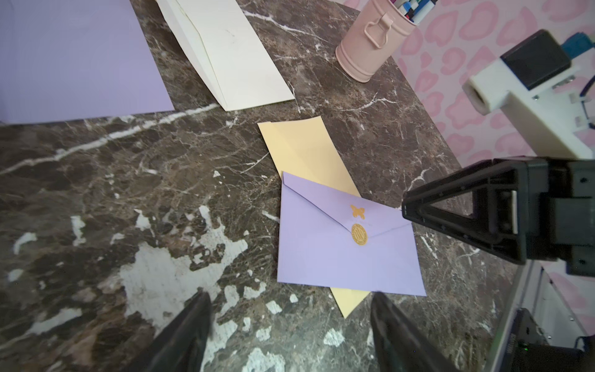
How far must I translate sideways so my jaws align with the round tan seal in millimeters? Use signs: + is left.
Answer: -85
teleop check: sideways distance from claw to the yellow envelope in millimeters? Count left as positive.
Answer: -15
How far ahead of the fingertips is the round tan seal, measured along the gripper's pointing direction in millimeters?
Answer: 147
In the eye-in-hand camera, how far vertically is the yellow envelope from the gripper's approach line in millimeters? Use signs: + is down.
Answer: -3
